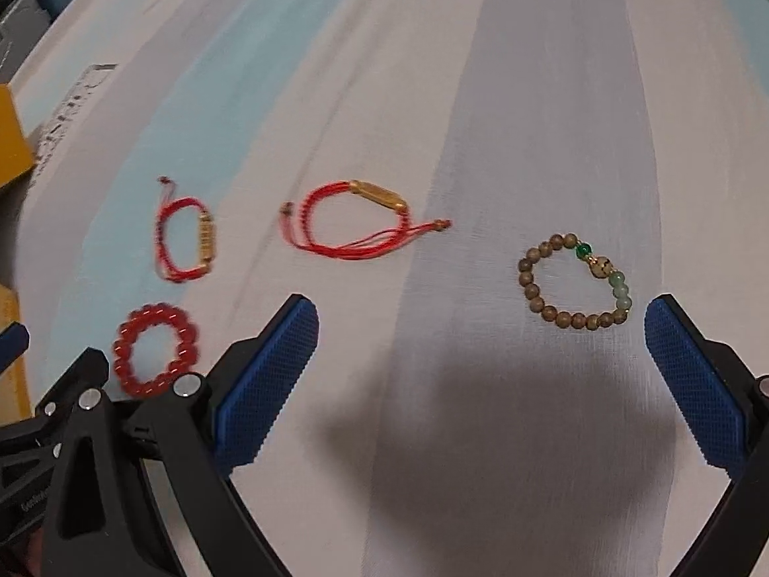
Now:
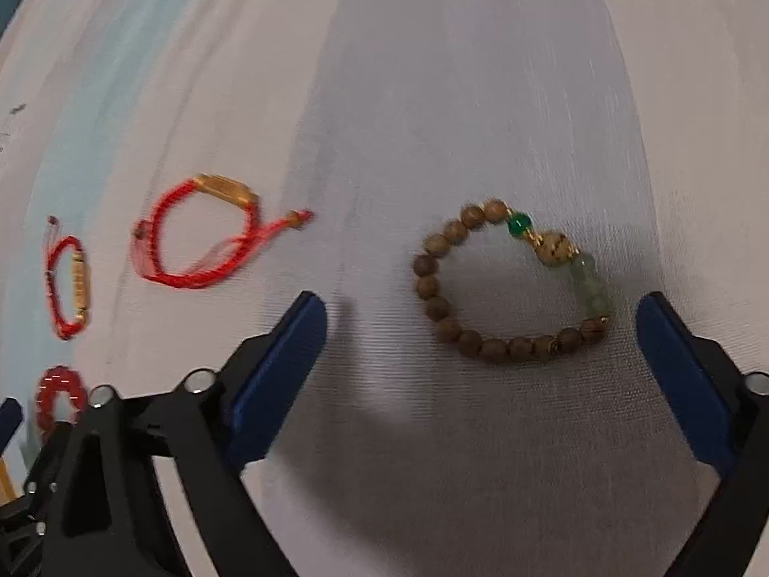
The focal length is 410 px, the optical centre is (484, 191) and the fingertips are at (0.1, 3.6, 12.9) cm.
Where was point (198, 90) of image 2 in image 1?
[343, 113]
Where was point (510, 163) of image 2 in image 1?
[581, 215]
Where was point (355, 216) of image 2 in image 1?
[480, 229]
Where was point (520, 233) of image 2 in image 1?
[583, 256]
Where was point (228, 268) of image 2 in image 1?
[383, 249]
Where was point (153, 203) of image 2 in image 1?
[303, 191]
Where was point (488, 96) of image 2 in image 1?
[569, 170]
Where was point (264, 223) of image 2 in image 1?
[412, 223]
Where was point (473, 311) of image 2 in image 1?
[552, 295]
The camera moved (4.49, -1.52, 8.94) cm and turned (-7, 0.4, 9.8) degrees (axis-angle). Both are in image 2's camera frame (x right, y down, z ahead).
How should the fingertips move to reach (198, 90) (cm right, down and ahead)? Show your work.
Same point in image 1: (343, 113)
Lens distortion: too large to triangulate
Estimated depth ≈ 18.4 cm
Right of the camera ≈ -16.1 cm
Down from the camera ≈ -5.7 cm
Offset = (right, down, depth) - fingertips = (-16.1, -5.7, 18.4) - (0.1, 3.6, 12.9) = (-16.2, -9.3, 5.5) cm
Would closing now pinch that exact spot? no
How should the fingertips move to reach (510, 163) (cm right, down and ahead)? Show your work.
Same point in image 1: (581, 215)
Lens distortion: small
Corrected for the turn = (581, 215) rotated by (7, -0.4, -9.8) degrees = (577, 148)
Shift in x = 577 - 510 = 67 px
Pixels from centre = 577 - 484 = 93 px
Depth = (focal length · move right - pixels from centre · move ahead) / shift = (410 · 4.49 - 93 · 8.94) / 67 = (1840.9 - 831.42) / 67 = 1009.48 / 67 = 15.1 cm
Right of the camera = (x - centre x) · depth / focal length = (510 - 484) · 15.1 / 410 = 1.0 cm
Down from the camera = (y - centre y) · depth / focal length = (163 - 191) · 15.1 / 410 = -1.0 cm
Offset = (right, down, depth) - fingertips = (1.0, -1.0, 15.1) - (0.1, 3.6, 12.9) = (0.9, -4.6, 2.2) cm
Would closing now pinch that exact spot? no
